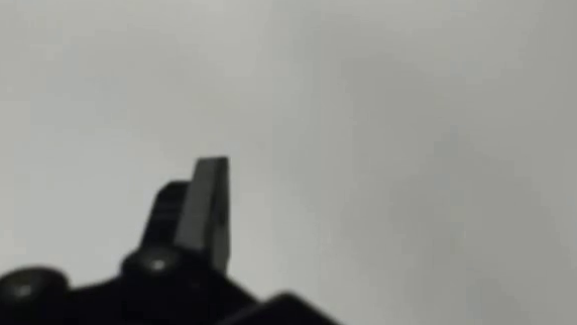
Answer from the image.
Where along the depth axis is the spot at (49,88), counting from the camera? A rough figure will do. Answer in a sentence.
Relative to the camera, the spot at (49,88) sits at a depth of 44 cm.
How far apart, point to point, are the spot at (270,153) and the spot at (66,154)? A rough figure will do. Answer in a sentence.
The spot at (270,153) and the spot at (66,154) are 12 cm apart.
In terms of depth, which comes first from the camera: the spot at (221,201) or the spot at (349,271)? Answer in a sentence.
Of the spot at (349,271) and the spot at (221,201), the one nearer the lens is the spot at (221,201).
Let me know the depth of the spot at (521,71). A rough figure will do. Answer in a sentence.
As far as I can tell, the spot at (521,71) is 41 cm from the camera.
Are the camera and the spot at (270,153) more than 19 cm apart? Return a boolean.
True
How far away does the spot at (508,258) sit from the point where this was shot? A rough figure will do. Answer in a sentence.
The spot at (508,258) has a depth from the camera of 44 cm.
